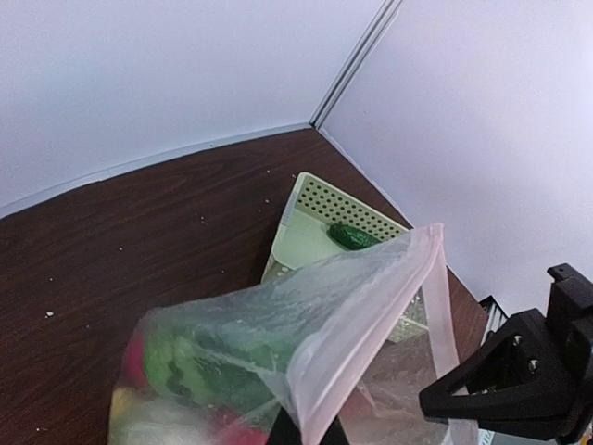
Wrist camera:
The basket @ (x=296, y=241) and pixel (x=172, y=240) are 21 cm apart.
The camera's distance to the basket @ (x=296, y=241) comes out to 55 cm.
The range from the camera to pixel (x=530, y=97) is 52 cm.
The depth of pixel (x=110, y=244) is 39 cm.
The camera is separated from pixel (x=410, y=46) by 64 cm.
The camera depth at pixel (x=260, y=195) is 59 cm.
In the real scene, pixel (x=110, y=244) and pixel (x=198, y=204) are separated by 17 cm, point to point.
